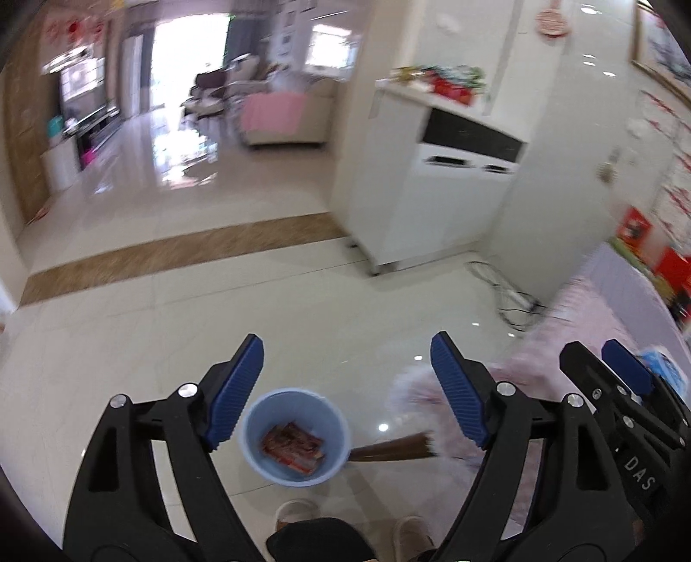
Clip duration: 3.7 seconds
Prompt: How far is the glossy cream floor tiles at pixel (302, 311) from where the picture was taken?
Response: Approx. 1056mm

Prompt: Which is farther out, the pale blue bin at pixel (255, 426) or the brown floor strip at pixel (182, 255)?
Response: The brown floor strip

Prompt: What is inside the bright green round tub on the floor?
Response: The tub is light blue, not green; it holds reddish-brown pieces.

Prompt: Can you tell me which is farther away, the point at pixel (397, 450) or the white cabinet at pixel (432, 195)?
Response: The white cabinet

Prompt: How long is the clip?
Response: 3.7 seconds

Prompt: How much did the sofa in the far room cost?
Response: The photo can't show what the sofa cost.

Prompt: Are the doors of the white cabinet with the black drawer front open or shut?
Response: Shut

